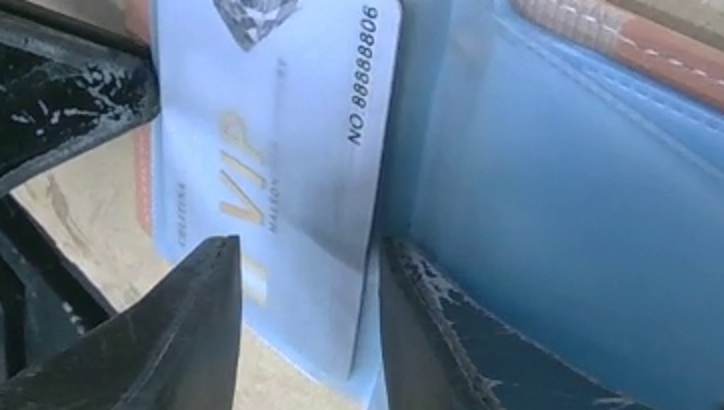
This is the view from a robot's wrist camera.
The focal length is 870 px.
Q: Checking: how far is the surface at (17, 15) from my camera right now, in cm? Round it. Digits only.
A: 16
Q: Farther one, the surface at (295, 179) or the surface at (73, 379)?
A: surface at (295, 179)
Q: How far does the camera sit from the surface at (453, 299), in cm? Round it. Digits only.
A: 11
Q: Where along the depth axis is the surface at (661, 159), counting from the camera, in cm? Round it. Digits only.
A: 11
